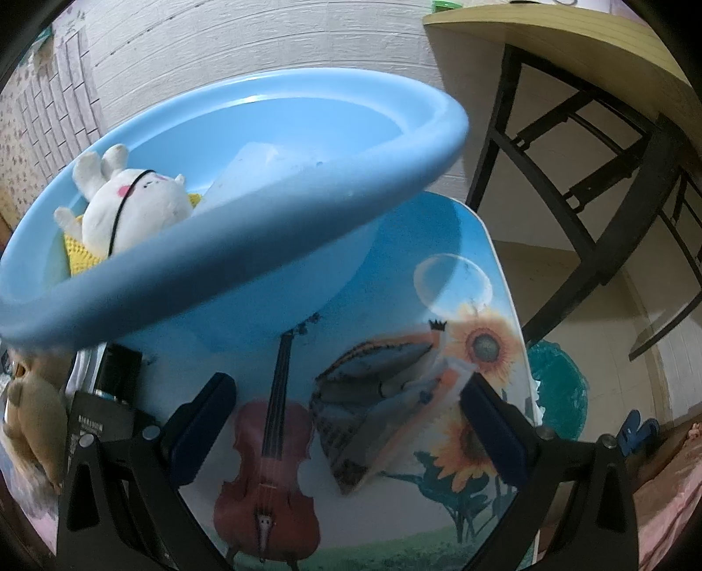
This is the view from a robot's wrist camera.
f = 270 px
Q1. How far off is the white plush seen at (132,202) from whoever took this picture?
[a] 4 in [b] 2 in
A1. a

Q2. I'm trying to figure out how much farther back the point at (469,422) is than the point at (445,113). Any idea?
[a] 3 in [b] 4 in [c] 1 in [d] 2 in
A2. c

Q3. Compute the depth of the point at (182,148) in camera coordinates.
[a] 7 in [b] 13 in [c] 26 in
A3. a

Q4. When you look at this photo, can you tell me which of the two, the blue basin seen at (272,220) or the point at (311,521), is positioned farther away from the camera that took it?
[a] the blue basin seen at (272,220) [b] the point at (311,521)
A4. b

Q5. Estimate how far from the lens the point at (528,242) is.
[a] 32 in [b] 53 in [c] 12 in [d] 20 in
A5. a

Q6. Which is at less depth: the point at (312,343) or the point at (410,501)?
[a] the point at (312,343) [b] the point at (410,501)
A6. b

